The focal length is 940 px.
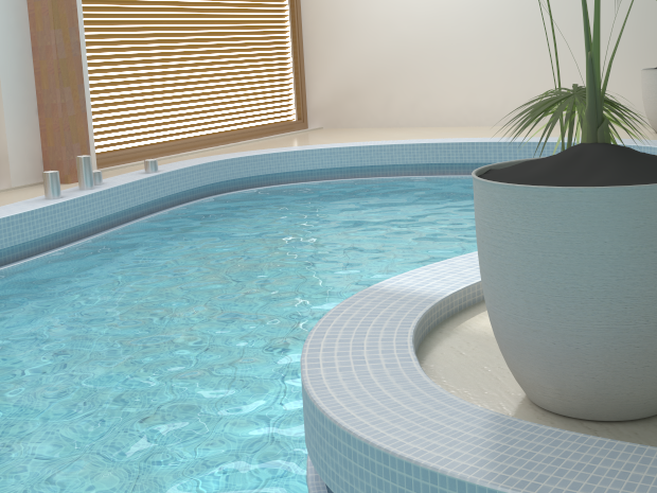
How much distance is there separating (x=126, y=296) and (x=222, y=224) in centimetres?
212

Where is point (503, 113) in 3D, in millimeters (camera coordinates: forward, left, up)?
(11235, -2099, 1588)

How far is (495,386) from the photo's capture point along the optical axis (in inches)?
111

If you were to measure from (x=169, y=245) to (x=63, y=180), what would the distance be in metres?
2.14

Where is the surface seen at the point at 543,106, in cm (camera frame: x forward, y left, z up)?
(312, -71, 47)

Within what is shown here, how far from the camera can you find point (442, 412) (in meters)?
2.43

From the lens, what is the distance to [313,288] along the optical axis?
5111mm

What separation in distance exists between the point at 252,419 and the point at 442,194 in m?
4.98

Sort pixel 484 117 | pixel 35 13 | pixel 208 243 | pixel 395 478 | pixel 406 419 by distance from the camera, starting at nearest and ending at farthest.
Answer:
pixel 395 478 → pixel 406 419 → pixel 208 243 → pixel 35 13 → pixel 484 117

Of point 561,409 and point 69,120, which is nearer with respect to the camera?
point 561,409

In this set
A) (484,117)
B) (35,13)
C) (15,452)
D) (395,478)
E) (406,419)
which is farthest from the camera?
(484,117)

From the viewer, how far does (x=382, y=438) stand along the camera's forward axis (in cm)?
229

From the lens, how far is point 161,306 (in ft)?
16.1

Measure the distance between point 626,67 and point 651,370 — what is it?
28.6 ft

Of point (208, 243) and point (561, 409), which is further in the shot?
point (208, 243)

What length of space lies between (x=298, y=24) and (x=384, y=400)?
33.8 ft

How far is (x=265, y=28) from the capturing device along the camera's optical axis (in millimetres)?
12073

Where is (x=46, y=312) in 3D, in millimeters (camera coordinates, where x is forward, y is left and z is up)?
(4934, 1485, -345)

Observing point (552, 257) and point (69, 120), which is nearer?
point (552, 257)

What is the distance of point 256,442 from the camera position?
10.3 feet

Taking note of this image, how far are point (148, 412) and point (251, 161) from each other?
5.66 metres

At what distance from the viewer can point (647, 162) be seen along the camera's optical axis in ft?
8.01

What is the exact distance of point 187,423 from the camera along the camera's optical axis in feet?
11.0
